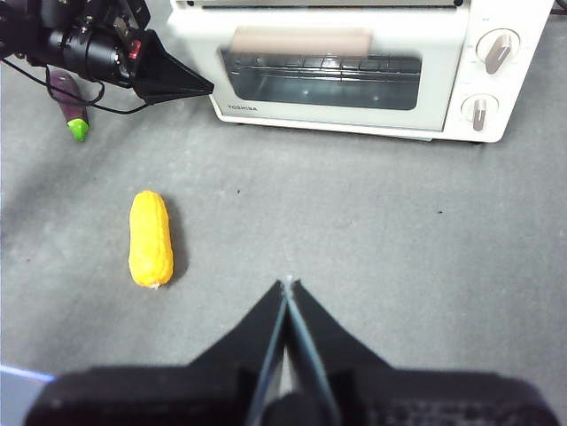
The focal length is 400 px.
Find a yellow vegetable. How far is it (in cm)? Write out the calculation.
Pixel: (151, 259)
Opposite edges: (130, 239), (169, 239)
Apparent size = 169 - 130 = 39 px
True size: about 4.2 cm
Depth = focal length * true size / apparent size = 400 * 4.2 / 39 = 43.1 cm
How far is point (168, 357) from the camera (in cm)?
40.9
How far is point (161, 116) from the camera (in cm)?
61.6
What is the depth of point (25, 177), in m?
0.582
